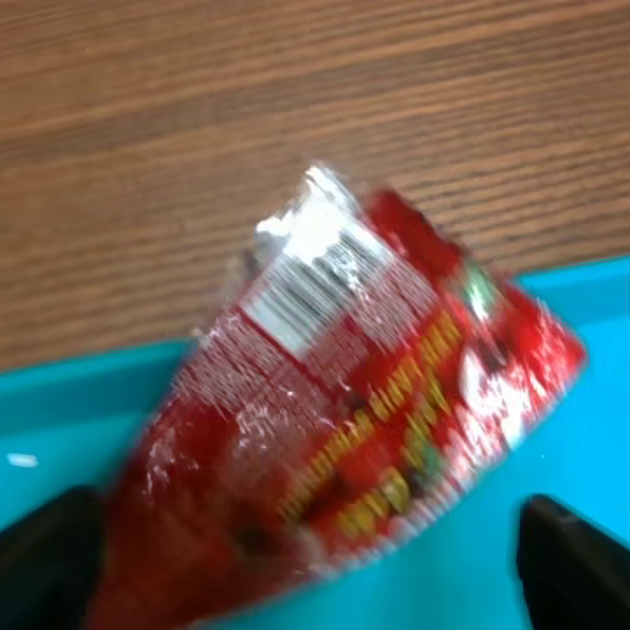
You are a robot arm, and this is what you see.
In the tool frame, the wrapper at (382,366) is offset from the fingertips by 2 cm right, 1 cm up and 3 cm forward.
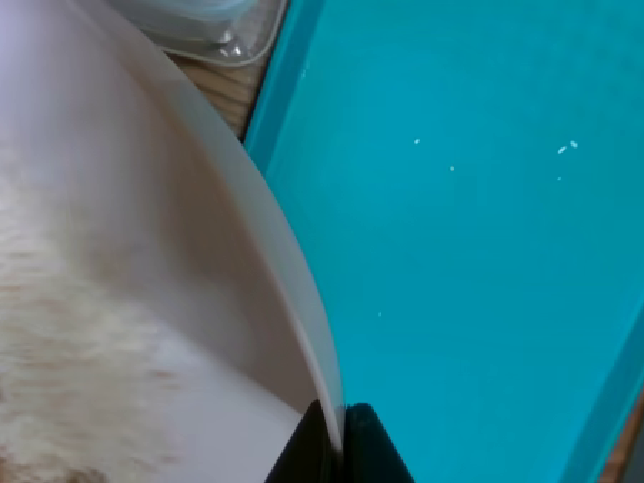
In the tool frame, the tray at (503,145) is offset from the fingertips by 10 cm right, 1 cm up and 20 cm forward.
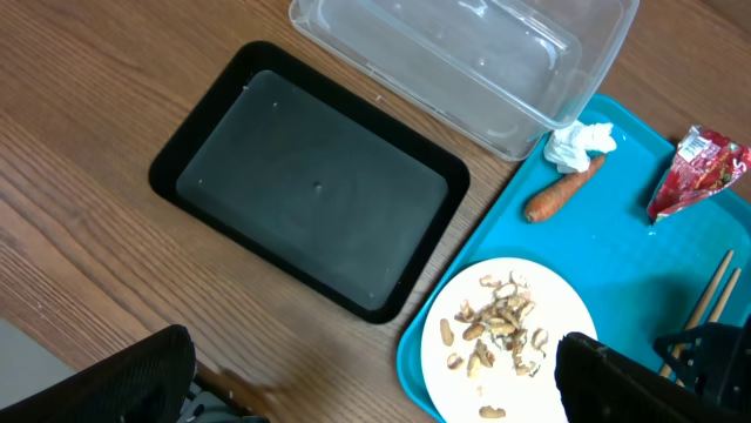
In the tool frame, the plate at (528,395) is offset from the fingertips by 15 cm right, 26 cm down and 19 cm forward.
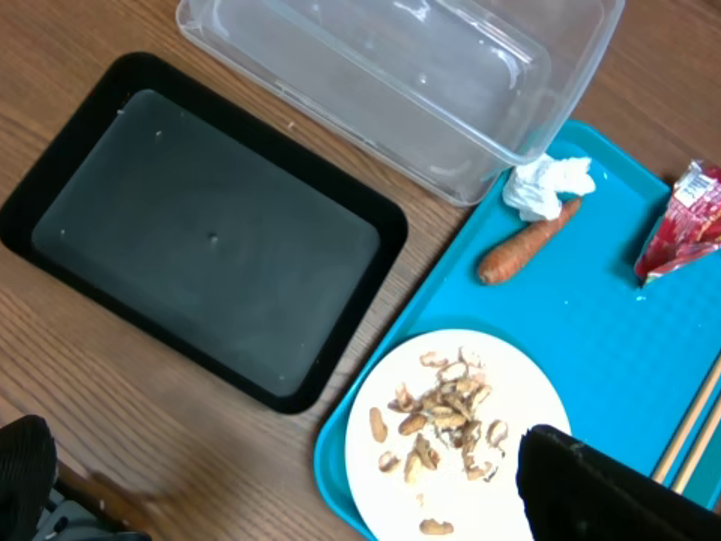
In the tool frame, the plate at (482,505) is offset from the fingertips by 15 cm right, 26 cm down and 19 cm forward.
